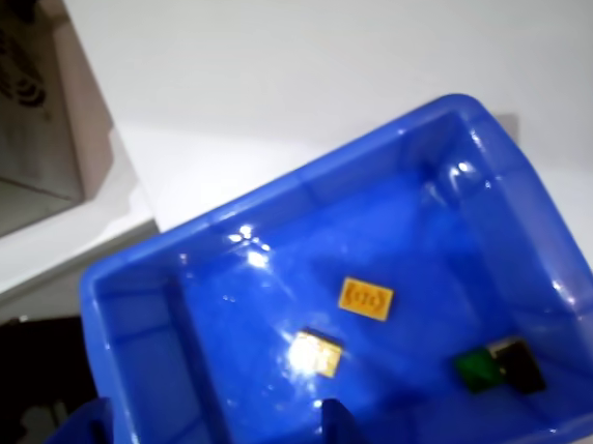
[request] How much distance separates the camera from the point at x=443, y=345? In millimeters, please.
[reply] About 197 mm from the camera.
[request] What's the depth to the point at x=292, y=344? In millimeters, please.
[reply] The point at x=292, y=344 sits about 219 mm away.
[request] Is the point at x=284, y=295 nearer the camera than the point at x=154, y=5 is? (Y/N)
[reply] Y.
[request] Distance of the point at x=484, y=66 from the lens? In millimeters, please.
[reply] Close to 201 mm.
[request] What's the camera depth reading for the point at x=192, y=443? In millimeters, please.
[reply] The depth is 208 mm.
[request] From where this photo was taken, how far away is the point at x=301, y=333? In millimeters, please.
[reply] Estimated at 216 mm.
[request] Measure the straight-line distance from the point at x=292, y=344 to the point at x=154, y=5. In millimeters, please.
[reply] Looks like 253 mm.
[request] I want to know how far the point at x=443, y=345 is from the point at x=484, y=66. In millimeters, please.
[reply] The distance is about 157 mm.
